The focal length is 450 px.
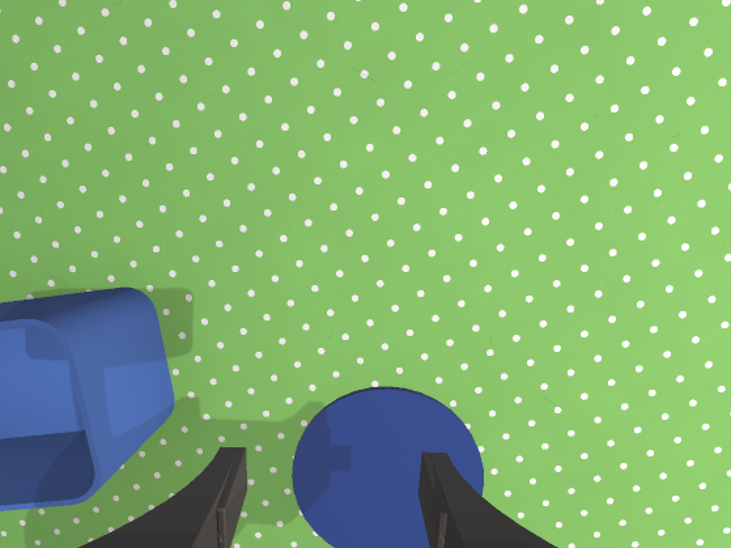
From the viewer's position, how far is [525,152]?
22.1cm

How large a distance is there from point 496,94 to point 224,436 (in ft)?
0.743

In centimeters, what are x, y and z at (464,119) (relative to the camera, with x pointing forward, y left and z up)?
(22.0, -4.7, 7.4)

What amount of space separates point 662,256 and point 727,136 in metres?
0.061

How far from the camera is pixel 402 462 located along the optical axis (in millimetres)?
243

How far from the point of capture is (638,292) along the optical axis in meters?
0.230

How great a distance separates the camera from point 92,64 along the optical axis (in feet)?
0.719

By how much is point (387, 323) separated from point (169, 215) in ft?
0.413

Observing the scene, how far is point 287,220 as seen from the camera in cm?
22.8

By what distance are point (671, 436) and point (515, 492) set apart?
0.280ft

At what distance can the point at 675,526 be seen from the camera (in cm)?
24.9

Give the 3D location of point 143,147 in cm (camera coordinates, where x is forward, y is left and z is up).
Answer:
(22.4, 11.2, 6.4)

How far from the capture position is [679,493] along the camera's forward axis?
0.246m

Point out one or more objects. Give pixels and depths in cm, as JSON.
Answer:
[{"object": "bin", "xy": [30, 402], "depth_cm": 24.3}, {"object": "coaster", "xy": [377, 470], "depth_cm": 24.4}]

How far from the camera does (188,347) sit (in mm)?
240
